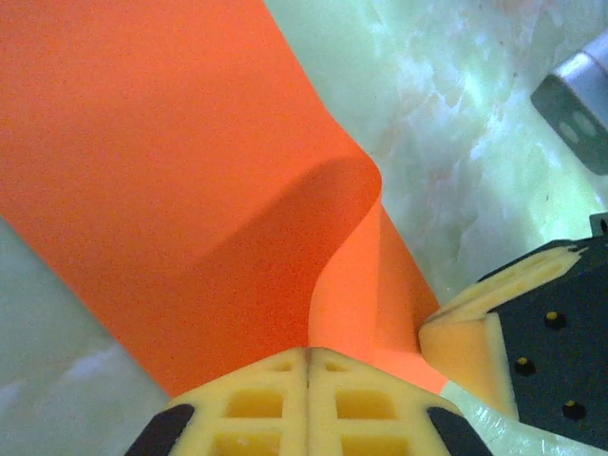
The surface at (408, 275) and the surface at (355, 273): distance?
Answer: My estimate is 28 millimetres.
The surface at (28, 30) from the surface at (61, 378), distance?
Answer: Looks like 85 millimetres.
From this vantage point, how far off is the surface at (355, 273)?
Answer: Close to 137 millimetres.
